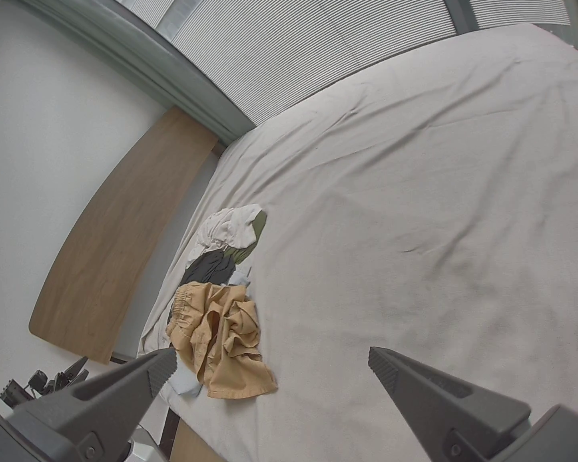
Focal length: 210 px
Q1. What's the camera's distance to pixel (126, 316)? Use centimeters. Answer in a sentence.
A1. Pixel (126, 316) lies at roughly 75.1 centimeters from the camera.

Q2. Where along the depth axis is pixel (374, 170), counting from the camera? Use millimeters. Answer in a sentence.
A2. The depth of pixel (374, 170) is 452 millimeters.

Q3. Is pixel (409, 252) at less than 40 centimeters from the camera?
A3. yes

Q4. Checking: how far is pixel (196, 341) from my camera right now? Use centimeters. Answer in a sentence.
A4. Seen from the camera, pixel (196, 341) lies at a depth of 40.3 centimeters.

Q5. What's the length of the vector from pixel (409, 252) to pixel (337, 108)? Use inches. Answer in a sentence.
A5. Measured in 3D, the distance from pixel (409, 252) to pixel (337, 108) is 26.1 inches.

